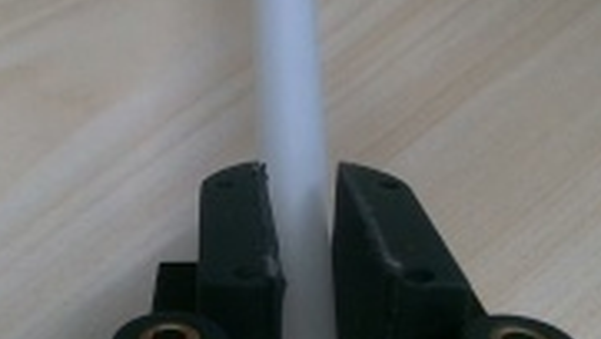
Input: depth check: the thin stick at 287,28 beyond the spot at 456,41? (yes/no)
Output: No
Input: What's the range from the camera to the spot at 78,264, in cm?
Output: That's 13.3 cm.
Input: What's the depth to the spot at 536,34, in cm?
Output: It's roughly 18.5 cm from the lens.
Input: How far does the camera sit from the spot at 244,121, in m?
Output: The camera is 0.157 m from the spot at 244,121.
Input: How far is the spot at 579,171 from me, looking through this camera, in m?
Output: The spot at 579,171 sits about 0.165 m away.
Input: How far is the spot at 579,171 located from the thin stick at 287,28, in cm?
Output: Roughly 7.5 cm.
